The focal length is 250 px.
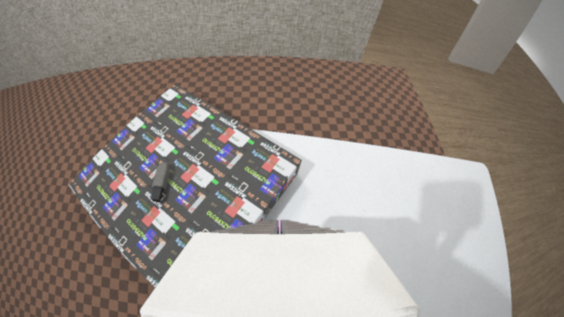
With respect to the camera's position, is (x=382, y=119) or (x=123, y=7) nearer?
(x=382, y=119)

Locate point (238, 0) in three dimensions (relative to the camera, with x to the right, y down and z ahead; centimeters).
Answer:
(-8.9, -32.4, 44.7)

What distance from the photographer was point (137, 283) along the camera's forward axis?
7.48 inches

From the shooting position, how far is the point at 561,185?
1.241m

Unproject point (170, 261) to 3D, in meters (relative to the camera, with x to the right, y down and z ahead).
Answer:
(-0.089, 0.082, 0.179)

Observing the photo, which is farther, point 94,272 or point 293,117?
point 293,117

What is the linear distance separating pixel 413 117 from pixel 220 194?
286 mm

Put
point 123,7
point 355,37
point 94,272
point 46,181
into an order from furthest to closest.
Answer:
point 355,37
point 123,7
point 46,181
point 94,272

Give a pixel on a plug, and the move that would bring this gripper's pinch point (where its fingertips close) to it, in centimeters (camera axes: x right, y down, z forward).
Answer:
(159, 181), offset (-10.4, -2.5, 5.4)

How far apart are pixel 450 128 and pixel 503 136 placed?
0.607 m

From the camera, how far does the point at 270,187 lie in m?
0.222

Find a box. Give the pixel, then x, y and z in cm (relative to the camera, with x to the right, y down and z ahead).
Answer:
(198,185), at (-7.4, 2.4, 21.6)

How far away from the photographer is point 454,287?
0.209 m

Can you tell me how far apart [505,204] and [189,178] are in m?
1.692

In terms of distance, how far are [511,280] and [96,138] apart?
1.724 meters

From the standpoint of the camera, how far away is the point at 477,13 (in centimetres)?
134.3

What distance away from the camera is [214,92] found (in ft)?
1.045

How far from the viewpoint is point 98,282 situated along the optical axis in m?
0.183

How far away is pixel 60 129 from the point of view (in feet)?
0.873
